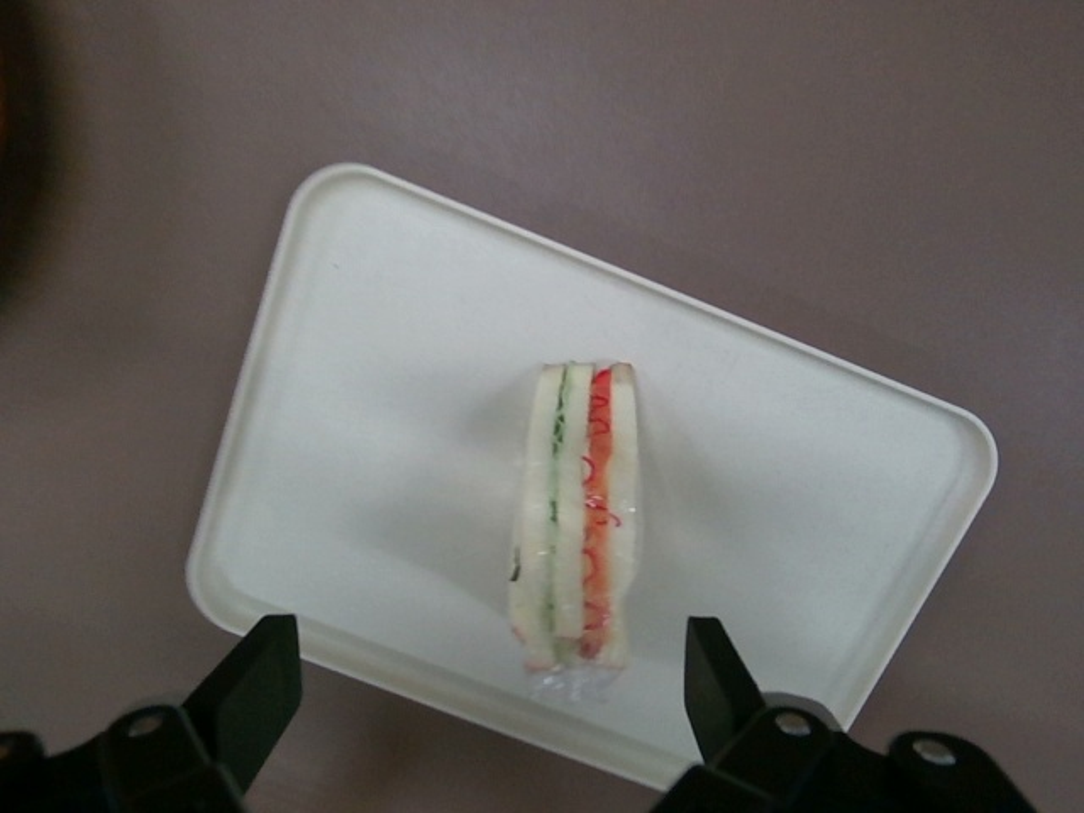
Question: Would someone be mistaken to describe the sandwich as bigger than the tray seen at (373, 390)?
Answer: yes

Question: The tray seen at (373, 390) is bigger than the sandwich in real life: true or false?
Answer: true

